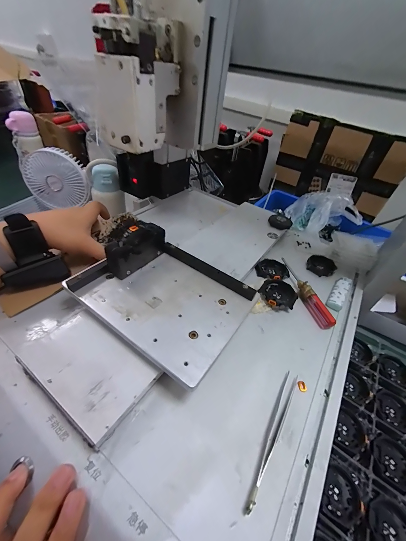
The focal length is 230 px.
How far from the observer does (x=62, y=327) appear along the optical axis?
0.26m

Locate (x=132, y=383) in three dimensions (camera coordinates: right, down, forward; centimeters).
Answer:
(-6.7, 10.7, 21.7)

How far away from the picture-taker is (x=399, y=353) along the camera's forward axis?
389mm

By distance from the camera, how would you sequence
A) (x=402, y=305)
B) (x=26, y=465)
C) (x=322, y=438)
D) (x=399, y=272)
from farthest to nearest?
1. (x=402, y=305)
2. (x=399, y=272)
3. (x=322, y=438)
4. (x=26, y=465)

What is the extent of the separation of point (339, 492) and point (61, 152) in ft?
2.57

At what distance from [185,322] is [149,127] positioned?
0.24 metres

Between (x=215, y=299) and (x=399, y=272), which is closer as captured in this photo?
(x=215, y=299)

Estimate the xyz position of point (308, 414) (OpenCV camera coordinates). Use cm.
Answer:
(10.9, 14.9, 23.8)

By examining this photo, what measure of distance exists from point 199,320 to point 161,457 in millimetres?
125

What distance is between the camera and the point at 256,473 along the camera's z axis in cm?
19.6

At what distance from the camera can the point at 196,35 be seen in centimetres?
25.9

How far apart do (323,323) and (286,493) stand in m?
0.20

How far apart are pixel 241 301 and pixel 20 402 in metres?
0.24

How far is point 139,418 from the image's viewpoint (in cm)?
21.6

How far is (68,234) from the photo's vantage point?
31.0 cm

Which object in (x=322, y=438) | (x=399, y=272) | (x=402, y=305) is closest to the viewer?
(x=322, y=438)

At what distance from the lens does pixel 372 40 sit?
32.5cm

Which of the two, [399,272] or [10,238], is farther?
[399,272]

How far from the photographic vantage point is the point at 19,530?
157 mm

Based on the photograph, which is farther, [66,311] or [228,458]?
[66,311]

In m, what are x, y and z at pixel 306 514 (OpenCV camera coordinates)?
(0.082, 0.195, 0.183)

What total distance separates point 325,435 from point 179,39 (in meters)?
0.46

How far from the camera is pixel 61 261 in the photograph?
0.31 m
